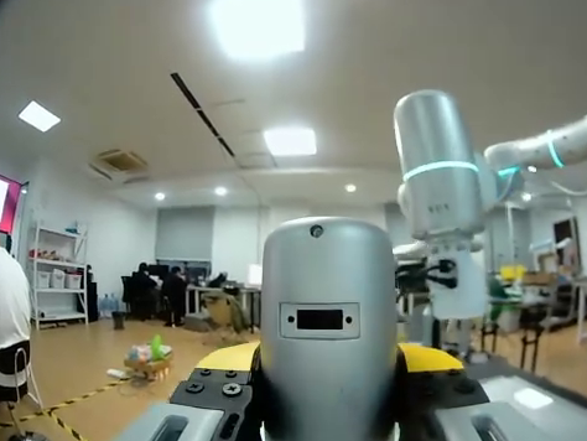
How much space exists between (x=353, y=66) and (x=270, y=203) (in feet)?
12.09

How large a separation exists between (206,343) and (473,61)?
4482 mm

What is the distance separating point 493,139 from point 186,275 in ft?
19.43

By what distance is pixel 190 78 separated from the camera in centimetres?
199.8

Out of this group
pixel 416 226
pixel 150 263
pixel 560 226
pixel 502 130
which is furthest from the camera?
pixel 150 263

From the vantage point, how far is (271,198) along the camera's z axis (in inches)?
204.72

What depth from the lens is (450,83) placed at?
1849 mm

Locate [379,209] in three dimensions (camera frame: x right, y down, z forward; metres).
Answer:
(1.737, -0.223, 5.125)

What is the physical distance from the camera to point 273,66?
1.94 meters

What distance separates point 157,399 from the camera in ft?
4.91

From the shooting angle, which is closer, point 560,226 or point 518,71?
point 518,71

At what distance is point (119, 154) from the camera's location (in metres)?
3.19

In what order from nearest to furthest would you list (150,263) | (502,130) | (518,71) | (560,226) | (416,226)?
(416,226) < (518,71) < (502,130) < (560,226) < (150,263)

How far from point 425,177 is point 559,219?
19.628ft

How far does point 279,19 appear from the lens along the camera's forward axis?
1.39m

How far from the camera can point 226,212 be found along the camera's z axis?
539.4 centimetres

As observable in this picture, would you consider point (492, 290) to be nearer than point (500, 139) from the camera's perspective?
Yes

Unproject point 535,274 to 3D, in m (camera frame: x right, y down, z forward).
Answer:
(3.719, 0.810, 2.718)

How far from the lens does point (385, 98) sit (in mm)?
2260

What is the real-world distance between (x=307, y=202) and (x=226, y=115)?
2.91 meters

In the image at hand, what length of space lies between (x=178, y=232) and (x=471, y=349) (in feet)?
18.37

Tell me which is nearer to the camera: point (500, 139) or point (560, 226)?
point (500, 139)

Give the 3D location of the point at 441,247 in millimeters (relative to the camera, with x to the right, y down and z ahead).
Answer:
(164, 29, 259)
